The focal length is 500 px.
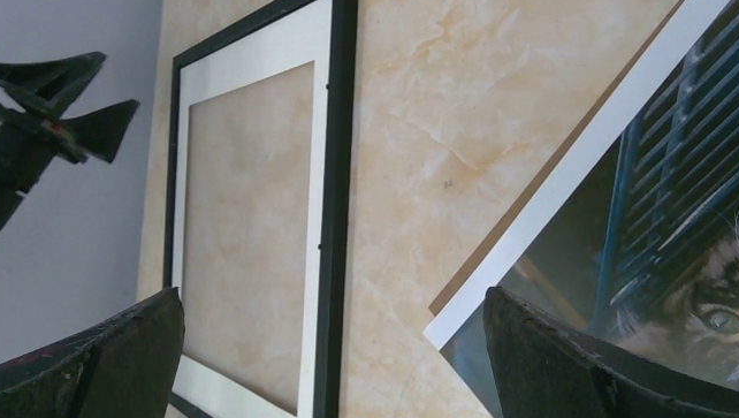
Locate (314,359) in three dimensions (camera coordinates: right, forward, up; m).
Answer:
(-0.047, 0.413, -0.127)

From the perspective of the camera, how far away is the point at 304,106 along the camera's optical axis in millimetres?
448

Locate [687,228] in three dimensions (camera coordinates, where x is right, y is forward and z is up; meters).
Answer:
(0.143, 0.229, -0.009)

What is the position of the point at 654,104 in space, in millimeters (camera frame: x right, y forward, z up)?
(135, 242, 49)

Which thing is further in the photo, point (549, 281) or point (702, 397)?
point (549, 281)

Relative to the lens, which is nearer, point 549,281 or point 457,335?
point 549,281

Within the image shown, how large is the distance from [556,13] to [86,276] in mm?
726

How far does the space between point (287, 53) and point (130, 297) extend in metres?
0.523

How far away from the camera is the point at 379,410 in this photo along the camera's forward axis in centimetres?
36.1

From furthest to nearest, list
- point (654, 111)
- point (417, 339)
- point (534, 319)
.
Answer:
point (417, 339), point (654, 111), point (534, 319)

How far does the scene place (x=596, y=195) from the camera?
25.9cm

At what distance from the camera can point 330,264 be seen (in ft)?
1.284

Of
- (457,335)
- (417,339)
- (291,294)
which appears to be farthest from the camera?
(291,294)

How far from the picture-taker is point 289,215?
455 mm

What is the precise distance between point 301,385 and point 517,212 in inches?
9.78

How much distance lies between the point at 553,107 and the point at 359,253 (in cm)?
17.6

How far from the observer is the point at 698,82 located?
230 millimetres

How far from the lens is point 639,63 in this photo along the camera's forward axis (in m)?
0.249

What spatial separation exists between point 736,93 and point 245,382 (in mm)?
455

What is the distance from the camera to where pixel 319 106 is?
0.430 metres

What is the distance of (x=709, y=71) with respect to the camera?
227 millimetres

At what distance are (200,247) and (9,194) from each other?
199 millimetres

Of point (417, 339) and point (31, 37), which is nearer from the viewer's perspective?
point (417, 339)
